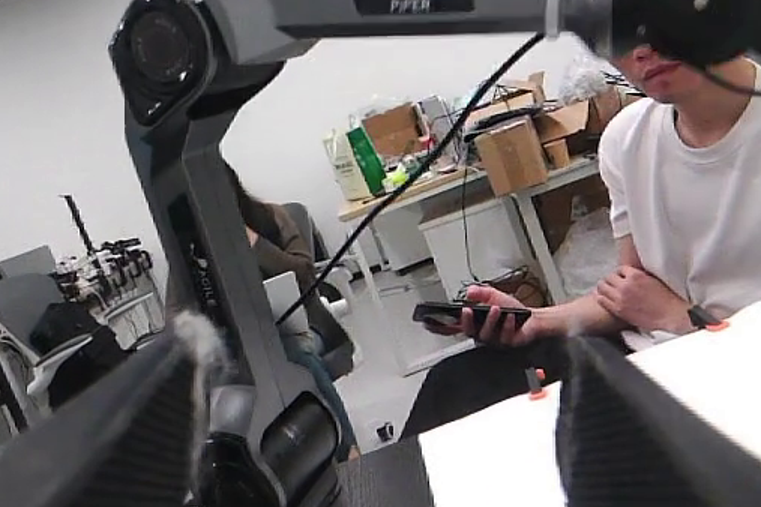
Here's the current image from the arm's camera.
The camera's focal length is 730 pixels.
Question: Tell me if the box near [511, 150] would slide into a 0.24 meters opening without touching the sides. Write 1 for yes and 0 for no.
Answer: 1

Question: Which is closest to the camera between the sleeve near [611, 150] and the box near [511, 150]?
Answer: the sleeve

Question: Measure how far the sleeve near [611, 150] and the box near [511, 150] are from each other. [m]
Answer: 1.17 meters

